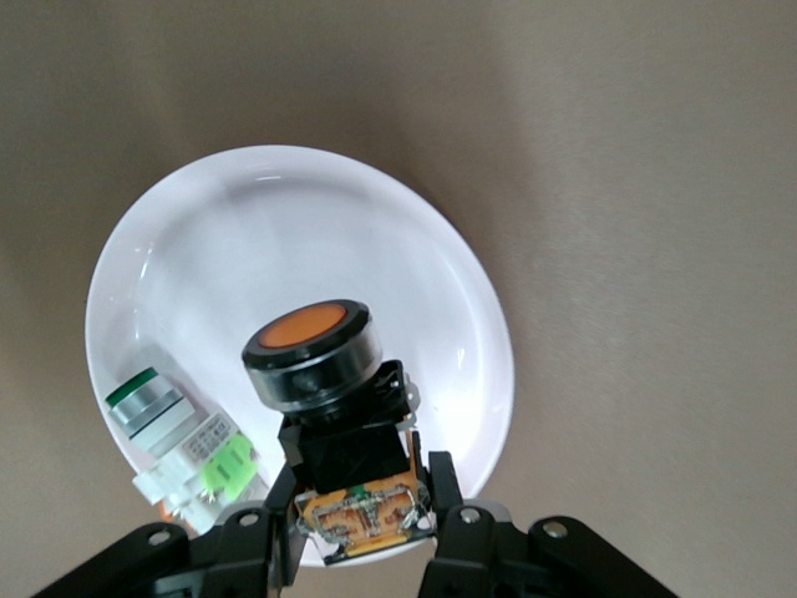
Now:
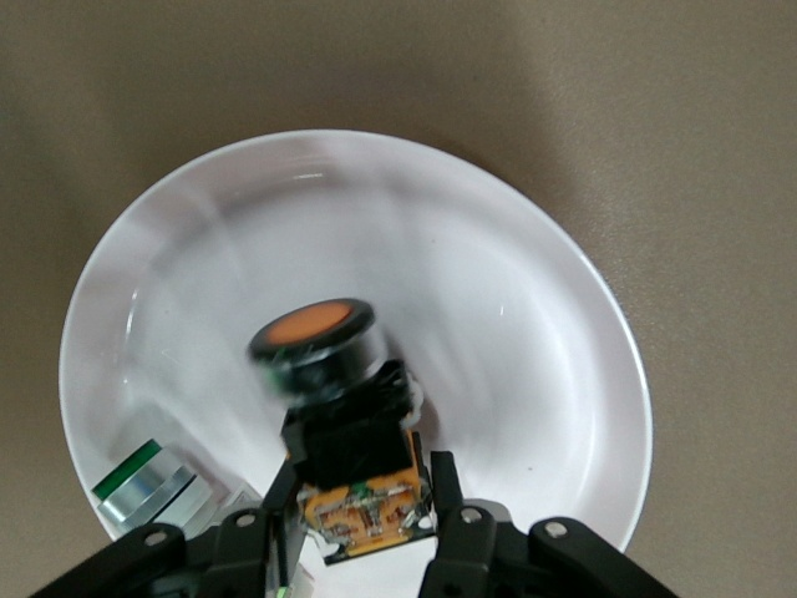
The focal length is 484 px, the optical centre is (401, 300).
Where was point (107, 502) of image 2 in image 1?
[115, 408]
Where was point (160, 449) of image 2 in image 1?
[156, 374]
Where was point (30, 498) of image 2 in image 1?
[48, 414]
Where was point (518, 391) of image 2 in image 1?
[431, 350]
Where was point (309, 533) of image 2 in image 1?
moved
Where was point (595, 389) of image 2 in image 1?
[486, 351]
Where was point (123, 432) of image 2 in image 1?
[130, 361]
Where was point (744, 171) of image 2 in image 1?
[598, 199]
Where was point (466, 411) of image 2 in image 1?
hidden
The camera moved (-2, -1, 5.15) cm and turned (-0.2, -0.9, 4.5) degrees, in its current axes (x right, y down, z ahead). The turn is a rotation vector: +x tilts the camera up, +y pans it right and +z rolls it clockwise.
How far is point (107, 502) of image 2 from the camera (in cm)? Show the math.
Same point in image 1: (115, 408)
Lens distortion: small
With the camera's turn undone = (115, 408) rotated by (0.2, 0.9, -4.5) degrees = (135, 427)
Parallax in y = 427 − 502 = -75 px
Pixels from centre = 427 − 300 = 127 px
Depth = (focal length × move down − pixels from centre × move ahead) / parallax = (484 × (-1) − 127 × 5.15) / (-75) = (-484 − 654.05) / (-75) = -1138.05 / (-75) = 15.2 cm
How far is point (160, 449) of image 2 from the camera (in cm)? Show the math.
Same point in image 1: (156, 374)
Lens distortion: small
With the camera's turn undone = (156, 374) rotated by (0.2, 0.9, -4.5) degrees = (172, 390)
Parallax in y = 390 − 449 = -59 px
Pixels from centre = 390 − 300 = 90 px
Depth = (focal length × move down − pixels from centre × move ahead) / parallax = (484 × (-1) − 90 × 5.15) / (-59) = (-484 − 463.5) / (-59) = -947.5 / (-59) = 16.1 cm
